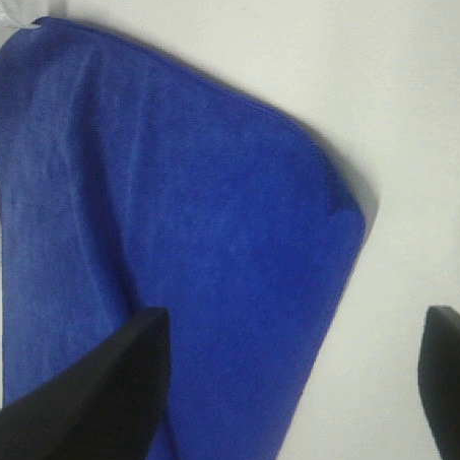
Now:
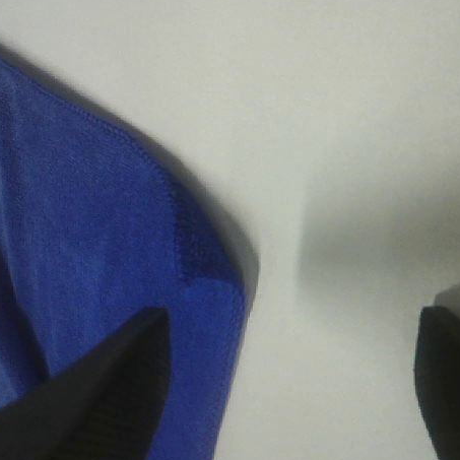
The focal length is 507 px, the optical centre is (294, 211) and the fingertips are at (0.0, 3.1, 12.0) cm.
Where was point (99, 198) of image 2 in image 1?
[237, 165]
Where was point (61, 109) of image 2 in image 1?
[216, 97]
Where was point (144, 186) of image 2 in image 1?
[287, 152]
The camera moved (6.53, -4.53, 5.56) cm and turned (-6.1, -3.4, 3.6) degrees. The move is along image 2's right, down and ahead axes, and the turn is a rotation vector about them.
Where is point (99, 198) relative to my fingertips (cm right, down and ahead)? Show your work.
In image 1: (237, 165)
Lens distortion: small
Without the rotation = (237, 165) rotated by (6.1, 3.4, -3.6) degrees = (262, 113)
Parallax in x = 262 - 99 = 163 px
Pixels from centre = 262 - 294 = -32 px
Depth = (focal length · move right - pixels from centre · move ahead) / parallax = (507 · 6.53 - (-32) · 5.56) / 163 = (3310.71 - (-177.92)) / 163 = 3488.63 / 163 = 21.4 cm
Right of the camera = (x - centre x) · depth / focal length = (99 - 294) · 21.4 / 507 = -8.2 cm
Down from the camera = (y - centre y) · depth / focal length = (198 - 211) · 21.4 / 507 = -0.5 cm
From the fingertips = (right, down, depth) - fingertips = (-8.2, -0.5, 21.4) - (0.0, 3.1, 12.0) = (-8.2, -3.6, 9.4) cm
If I closed now, would that point be between the fingertips? no
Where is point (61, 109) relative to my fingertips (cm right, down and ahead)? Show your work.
In image 1: (216, 97)
Lens distortion: small
Without the rotation = (216, 97) rotated by (6.1, 3.4, -3.6) degrees = (236, 44)
Parallax in x = 236 - 61 = 175 px
Pixels from centre = 236 - 294 = -58 px
Depth = (focal length · move right - pixels from centre · move ahead) / parallax = (507 · 6.53 - (-58) · 5.56) / 175 = (3310.71 - (-322.48)) / 175 = 3633.19 / 175 = 20.8 cm
Right of the camera = (x - centre x) · depth / focal length = (61 - 294) · 20.8 / 507 = -9.6 cm
Down from the camera = (y - centre y) · depth / focal length = (109 - 211) · 20.8 / 507 = -4.2 cm
From the fingertips = (right, down, depth) - fingertips = (-9.6, -4.2, 20.8) - (0.0, 3.1, 12.0) = (-9.6, -7.3, 8.8) cm
If I closed now, would that point be between the fingertips? no
